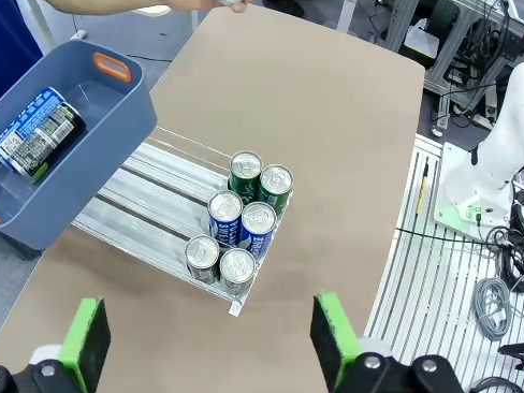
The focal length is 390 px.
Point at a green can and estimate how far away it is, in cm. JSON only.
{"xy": [277, 178], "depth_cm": 58.8}
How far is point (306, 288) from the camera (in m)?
0.65
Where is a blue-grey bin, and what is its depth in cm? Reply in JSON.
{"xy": [98, 79], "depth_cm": 58.4}
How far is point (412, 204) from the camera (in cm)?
86.3
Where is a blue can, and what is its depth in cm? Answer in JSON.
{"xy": [224, 206], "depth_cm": 57.0}
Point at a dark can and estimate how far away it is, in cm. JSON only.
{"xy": [203, 248], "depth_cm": 55.9}
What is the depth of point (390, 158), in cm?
76.6
